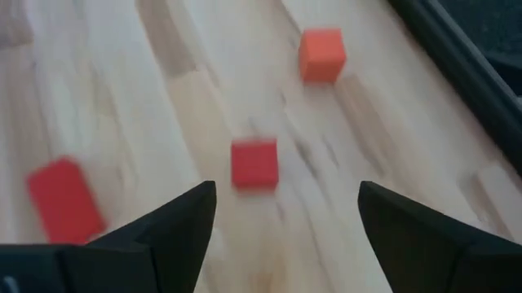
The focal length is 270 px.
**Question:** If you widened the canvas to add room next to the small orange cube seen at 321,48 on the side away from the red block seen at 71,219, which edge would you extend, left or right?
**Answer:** right

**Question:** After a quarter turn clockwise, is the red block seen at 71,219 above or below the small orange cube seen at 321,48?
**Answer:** above

